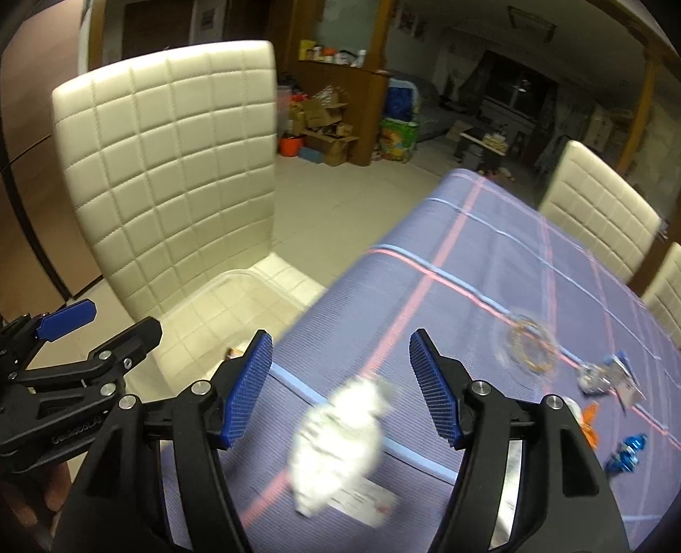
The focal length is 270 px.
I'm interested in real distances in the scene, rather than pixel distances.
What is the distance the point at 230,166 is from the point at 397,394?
0.446 meters

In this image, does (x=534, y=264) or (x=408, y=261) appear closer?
(x=408, y=261)

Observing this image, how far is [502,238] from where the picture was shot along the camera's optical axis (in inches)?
13.31

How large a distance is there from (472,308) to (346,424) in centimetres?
17.2

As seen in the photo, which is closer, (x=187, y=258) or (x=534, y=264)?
(x=534, y=264)

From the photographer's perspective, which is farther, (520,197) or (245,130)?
(520,197)

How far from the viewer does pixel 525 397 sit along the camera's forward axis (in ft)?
0.570

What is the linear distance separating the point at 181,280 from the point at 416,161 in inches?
106.90

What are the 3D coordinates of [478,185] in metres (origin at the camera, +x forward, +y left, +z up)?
(0.463, -0.275, 0.180)

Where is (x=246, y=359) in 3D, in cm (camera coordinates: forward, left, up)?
(9.4, 3.5, -3.2)

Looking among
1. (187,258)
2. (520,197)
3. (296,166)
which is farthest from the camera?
(520,197)

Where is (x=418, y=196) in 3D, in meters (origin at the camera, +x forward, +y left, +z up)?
(2.032, -0.627, 0.640)

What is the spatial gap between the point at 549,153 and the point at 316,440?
5.909 metres

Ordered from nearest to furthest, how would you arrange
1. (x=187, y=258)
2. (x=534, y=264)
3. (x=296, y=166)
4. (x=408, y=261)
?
1. (x=408, y=261)
2. (x=534, y=264)
3. (x=187, y=258)
4. (x=296, y=166)

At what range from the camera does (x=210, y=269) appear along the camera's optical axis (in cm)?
53.1

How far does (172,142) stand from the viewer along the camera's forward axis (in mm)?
316

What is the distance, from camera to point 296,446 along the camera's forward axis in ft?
0.406

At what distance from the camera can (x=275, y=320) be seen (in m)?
0.441

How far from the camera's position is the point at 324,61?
181.2 centimetres

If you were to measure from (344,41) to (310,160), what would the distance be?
1271mm

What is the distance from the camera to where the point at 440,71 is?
4.161 m

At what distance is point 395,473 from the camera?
13.0 centimetres

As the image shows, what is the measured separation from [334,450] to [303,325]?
0.347 feet
